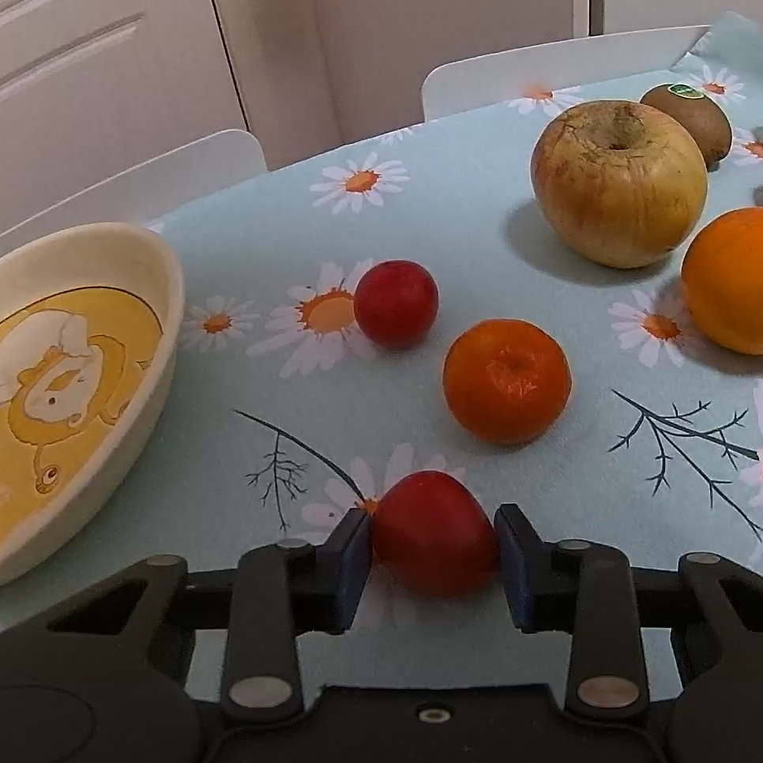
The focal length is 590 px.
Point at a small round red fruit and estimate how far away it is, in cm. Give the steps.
Position in the image: (396, 296)
Edge pixels: (396, 260), (396, 348)
Size in pixels = 348 - 260 = 88 px
Physical size: about 3.3 cm
Depth = focal length * physical size / size in pixels = 590 * 3.3 / 88 = 22.1 cm
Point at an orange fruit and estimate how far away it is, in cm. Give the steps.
Position in the image: (505, 371)
Edge pixels: (443, 381), (570, 381)
Size in pixels = 570 - 443 = 127 px
Physical size: about 3.8 cm
Depth = focal length * physical size / size in pixels = 590 * 3.8 / 127 = 17.7 cm
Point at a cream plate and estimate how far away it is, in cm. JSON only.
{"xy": [9, 414], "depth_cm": 21.1}
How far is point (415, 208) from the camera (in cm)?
28.2
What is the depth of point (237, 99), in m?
1.03
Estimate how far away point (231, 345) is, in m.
0.23
